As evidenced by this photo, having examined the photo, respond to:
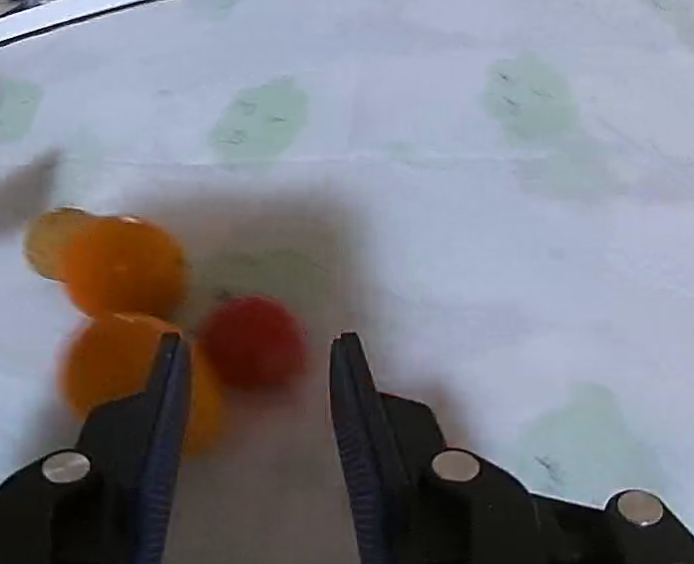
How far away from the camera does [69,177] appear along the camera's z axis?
0.251 m

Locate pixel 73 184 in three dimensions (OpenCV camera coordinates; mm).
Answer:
(-120, -41, 247)

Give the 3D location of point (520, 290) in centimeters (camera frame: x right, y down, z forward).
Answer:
(5.7, 0.4, 19.5)

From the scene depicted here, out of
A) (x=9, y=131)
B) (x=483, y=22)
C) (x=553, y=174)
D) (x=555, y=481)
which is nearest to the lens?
(x=555, y=481)

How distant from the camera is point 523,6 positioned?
1.070ft

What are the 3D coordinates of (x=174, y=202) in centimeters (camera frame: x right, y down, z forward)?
(-6.8, -3.1, 23.6)

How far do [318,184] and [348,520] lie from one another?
13.2 centimetres

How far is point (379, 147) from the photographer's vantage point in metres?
0.249

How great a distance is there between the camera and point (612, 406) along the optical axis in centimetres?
16.5

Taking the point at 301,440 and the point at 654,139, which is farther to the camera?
the point at 654,139

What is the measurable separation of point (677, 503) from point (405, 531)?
0.362 ft

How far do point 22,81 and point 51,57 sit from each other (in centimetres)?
2.8

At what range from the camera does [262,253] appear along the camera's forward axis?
0.706ft

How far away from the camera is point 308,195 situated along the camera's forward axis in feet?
0.764

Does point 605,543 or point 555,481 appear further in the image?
point 555,481

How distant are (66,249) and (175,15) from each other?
23.7 cm

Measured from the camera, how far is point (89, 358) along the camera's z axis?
14.7 centimetres

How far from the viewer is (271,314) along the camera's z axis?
0.553 feet

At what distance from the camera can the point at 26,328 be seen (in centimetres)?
19.6

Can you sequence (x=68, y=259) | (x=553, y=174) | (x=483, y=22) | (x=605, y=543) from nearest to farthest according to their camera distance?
1. (x=605, y=543)
2. (x=68, y=259)
3. (x=553, y=174)
4. (x=483, y=22)

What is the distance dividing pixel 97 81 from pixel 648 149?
0.286 metres

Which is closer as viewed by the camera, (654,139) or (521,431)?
(521,431)

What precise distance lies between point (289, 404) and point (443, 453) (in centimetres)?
9.5
